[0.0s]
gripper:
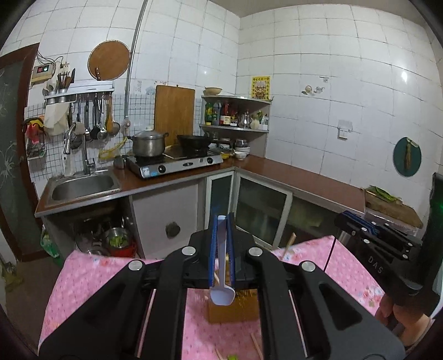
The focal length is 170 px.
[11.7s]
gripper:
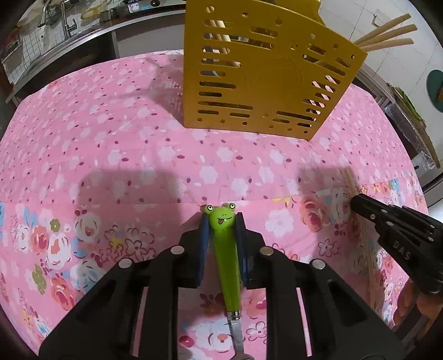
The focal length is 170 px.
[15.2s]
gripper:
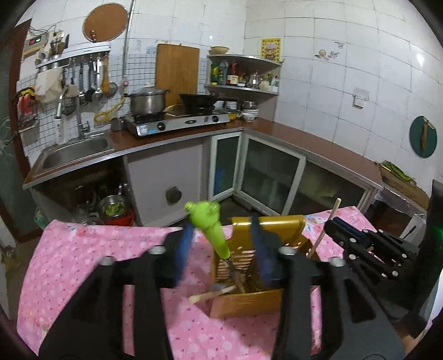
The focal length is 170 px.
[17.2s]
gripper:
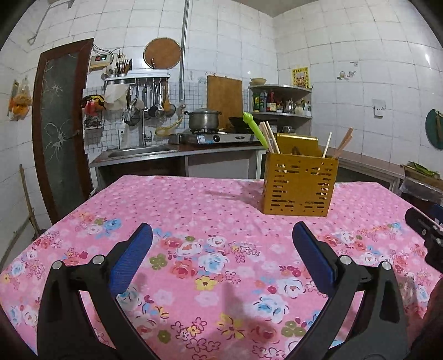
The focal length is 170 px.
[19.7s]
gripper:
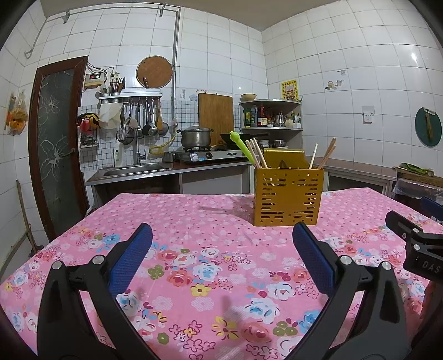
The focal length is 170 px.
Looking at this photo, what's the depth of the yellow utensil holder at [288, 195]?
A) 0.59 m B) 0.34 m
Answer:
B)
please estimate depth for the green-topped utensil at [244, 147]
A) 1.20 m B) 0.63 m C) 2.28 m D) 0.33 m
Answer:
D)
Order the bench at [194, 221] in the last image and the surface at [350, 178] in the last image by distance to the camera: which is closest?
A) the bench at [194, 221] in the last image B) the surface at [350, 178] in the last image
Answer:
A)
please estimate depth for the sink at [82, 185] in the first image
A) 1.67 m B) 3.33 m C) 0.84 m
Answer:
C)
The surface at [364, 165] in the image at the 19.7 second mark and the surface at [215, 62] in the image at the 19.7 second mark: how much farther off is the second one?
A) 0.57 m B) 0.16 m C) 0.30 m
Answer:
A)
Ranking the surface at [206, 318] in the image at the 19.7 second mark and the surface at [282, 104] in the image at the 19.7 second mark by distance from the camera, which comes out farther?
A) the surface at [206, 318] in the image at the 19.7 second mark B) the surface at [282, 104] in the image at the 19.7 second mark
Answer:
B)
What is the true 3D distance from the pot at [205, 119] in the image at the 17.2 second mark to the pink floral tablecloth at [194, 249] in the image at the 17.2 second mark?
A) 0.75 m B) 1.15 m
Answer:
B)
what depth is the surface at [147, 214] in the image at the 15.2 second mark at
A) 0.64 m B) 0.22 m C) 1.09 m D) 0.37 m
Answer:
C)
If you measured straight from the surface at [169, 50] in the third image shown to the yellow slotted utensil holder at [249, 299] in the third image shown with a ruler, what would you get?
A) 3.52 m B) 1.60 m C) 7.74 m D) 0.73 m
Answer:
B)
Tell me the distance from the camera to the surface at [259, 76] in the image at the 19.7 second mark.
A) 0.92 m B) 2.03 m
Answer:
B)
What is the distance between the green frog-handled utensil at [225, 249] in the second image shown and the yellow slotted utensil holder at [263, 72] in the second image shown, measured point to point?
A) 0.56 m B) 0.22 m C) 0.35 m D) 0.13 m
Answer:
D)
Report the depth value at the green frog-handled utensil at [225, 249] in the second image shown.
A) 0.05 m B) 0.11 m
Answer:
B)
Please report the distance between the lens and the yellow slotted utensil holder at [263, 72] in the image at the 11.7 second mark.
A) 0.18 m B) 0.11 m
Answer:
B)
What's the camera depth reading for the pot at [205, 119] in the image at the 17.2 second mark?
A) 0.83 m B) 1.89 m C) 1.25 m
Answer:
C)
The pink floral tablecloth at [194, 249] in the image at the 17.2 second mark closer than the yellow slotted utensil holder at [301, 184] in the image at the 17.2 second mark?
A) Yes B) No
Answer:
A)
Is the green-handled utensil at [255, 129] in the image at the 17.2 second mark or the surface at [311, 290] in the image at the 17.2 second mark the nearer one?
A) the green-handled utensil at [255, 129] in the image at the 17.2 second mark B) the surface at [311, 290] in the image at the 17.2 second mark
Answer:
B)
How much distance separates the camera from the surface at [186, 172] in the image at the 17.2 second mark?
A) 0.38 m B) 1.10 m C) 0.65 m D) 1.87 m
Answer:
B)
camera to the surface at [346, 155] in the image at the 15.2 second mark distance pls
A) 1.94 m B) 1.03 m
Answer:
B)
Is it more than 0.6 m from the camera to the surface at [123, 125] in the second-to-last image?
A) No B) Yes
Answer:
B)
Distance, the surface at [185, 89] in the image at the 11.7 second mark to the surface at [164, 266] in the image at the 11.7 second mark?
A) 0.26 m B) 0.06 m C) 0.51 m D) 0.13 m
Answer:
D)
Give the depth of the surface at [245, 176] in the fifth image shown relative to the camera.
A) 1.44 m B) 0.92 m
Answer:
A)
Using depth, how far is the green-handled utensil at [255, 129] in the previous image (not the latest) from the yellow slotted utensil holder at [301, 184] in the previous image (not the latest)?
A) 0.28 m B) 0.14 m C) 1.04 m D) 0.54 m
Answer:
B)
